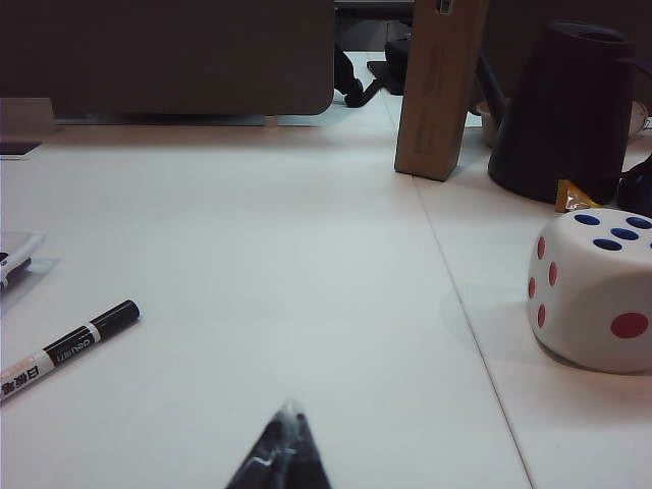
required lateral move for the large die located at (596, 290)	Right.
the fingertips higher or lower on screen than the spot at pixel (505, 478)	Higher.
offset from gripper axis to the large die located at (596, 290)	Right 16.3 cm, then down 8.7 cm.
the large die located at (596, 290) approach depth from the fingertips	16.2 cm.
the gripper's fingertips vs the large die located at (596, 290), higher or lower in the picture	Lower.
